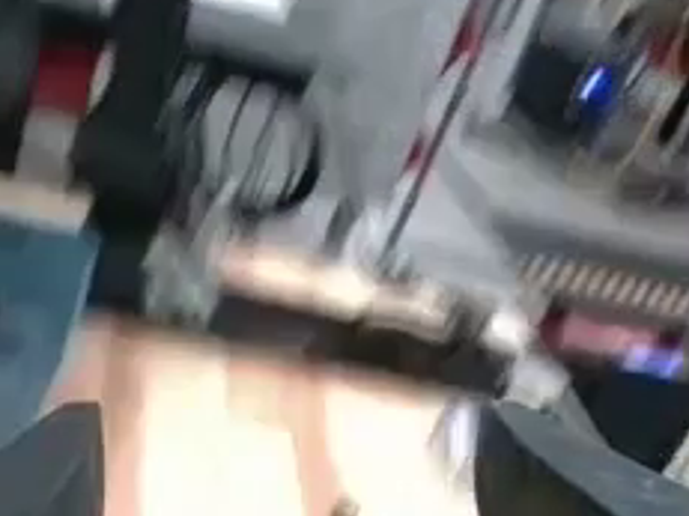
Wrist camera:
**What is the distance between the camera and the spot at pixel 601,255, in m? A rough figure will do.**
3.9

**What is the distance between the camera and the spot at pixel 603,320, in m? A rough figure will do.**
3.3

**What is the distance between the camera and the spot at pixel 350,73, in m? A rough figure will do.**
2.4

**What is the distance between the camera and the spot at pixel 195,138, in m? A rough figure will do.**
0.7

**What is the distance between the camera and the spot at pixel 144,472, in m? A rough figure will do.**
0.6

